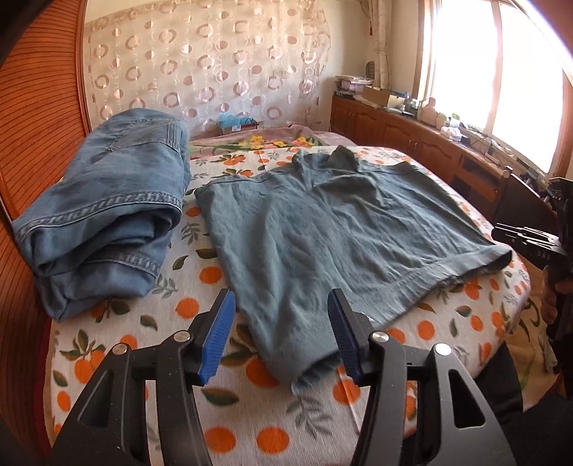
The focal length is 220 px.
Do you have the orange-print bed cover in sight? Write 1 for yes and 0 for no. 1
